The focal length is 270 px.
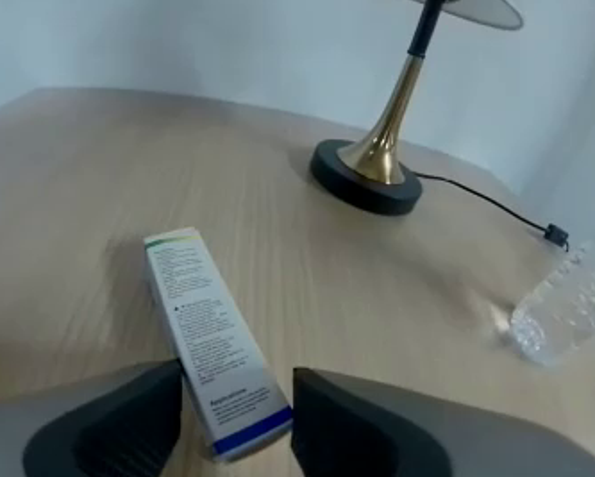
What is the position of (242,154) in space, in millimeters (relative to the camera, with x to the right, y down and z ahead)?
(-61, -97, 294)

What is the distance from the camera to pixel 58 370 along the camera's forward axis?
0.295 feet

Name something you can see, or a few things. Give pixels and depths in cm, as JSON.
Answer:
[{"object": "box", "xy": [209, 327], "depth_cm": 10.4}]

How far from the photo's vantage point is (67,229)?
149 mm

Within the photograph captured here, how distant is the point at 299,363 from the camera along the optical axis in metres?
0.14

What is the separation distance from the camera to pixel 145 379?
0.233ft

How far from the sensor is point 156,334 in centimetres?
12.3

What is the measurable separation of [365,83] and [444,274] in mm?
378

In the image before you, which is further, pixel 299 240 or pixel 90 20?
pixel 90 20

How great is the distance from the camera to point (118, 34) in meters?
0.32

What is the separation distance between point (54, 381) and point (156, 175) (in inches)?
7.42

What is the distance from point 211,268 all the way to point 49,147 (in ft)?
0.91

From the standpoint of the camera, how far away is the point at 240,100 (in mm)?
442

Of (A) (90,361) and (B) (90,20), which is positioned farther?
(B) (90,20)

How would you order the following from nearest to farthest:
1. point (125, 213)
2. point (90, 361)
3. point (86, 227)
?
point (90, 361), point (86, 227), point (125, 213)

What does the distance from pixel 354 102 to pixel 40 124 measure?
51.4 centimetres

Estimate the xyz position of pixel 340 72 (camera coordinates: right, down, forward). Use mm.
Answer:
(84, -289, 435)

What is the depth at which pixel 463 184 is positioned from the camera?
427 mm
